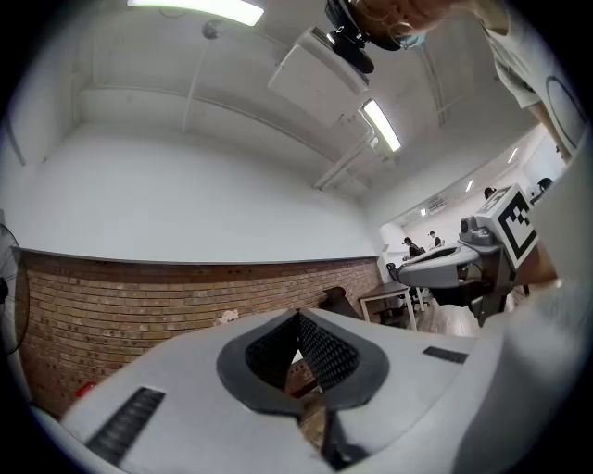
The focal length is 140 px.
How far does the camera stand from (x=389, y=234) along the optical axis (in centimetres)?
358.1

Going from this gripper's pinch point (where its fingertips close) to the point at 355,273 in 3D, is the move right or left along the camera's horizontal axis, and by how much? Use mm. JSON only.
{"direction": "right", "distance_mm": 1016}

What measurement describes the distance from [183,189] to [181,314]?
1094 millimetres

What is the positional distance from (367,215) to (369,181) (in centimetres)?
93.6

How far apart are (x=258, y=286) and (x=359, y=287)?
180.3 cm

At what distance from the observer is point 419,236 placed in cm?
369.9

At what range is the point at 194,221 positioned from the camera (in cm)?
103.0

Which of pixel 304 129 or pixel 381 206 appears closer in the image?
pixel 304 129

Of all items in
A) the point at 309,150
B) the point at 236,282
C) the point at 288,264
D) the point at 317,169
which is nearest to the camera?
the point at 236,282

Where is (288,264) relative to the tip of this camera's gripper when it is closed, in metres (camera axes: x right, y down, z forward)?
(-0.117, 0.275, 1.495)

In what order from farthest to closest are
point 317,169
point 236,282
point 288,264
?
point 317,169 > point 288,264 > point 236,282

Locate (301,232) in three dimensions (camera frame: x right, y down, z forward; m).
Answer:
(0.047, -0.045, 1.773)

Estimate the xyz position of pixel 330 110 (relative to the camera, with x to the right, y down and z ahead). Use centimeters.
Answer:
(38.9, -151.4, 131.3)

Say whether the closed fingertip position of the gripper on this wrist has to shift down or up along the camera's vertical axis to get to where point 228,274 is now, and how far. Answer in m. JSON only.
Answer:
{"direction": "down", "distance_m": 0.293}

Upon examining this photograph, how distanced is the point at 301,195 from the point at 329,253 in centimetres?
98.3

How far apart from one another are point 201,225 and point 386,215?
364.8 cm

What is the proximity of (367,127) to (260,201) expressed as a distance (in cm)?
180.6

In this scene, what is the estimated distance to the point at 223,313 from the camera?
2.985ft

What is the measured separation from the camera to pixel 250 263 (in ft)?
3.991

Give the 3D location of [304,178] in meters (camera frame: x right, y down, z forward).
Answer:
(0.119, -1.074, 2.449)

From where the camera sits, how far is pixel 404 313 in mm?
2225

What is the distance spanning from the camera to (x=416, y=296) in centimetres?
226.4

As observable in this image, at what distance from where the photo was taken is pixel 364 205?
3557 mm

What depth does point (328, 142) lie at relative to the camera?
2222 mm

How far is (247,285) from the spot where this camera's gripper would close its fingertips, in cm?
127.9

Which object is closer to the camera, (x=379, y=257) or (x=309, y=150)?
(x=309, y=150)
